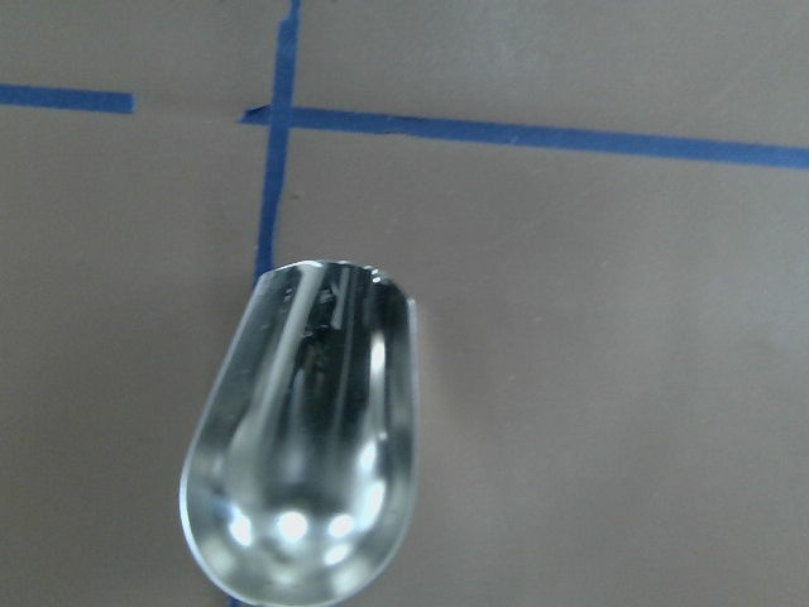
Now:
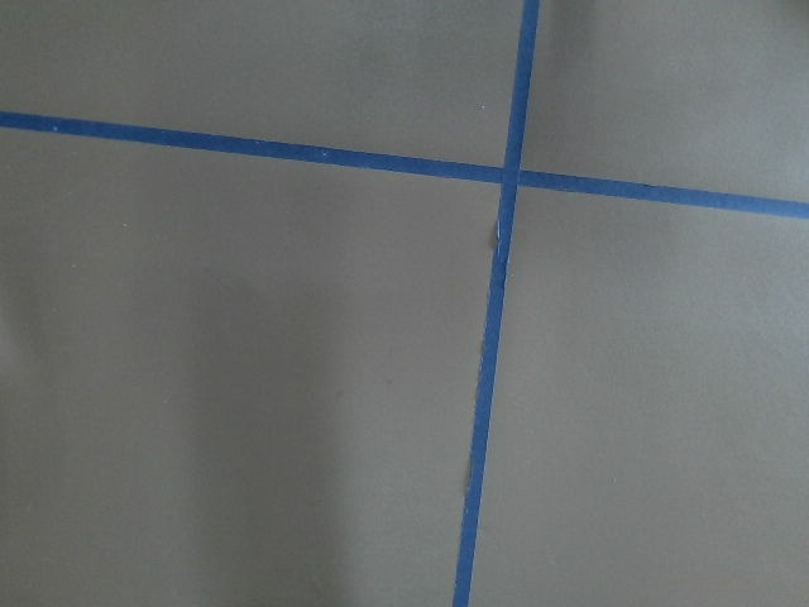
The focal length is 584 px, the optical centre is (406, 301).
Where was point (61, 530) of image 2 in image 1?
out of view
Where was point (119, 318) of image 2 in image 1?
[595, 384]
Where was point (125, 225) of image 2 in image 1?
[602, 265]
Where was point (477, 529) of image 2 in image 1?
out of view
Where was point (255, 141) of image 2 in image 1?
[770, 150]
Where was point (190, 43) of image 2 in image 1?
[682, 26]
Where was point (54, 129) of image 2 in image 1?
[508, 143]
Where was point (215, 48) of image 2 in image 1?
[715, 32]
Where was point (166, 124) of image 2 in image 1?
[653, 132]
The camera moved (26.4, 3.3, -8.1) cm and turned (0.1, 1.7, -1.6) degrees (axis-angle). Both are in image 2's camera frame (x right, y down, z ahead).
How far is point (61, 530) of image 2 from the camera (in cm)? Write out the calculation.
Same point in image 1: out of view, so can't triangulate
Depth by eye ≈ 37.1 cm
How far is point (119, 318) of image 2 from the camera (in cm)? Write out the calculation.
Same point in image 1: (595, 384)
Lens distortion: small
Corrected for the turn = (595, 384) rotated by (-0.1, -1.7, 1.6) degrees = (574, 389)
Shift in x = 574 - 119 = 455 px
Pixels from centre = 574 - 406 = 168 px
Depth = (focal length × move right - pixels from centre × move ahead) / shift = (584 × 26.4 - 168 × (-8.1)) / 455 = (15417.6 - (-1360.8)) / 455 = 16778.4 / 455 = 36.9 cm
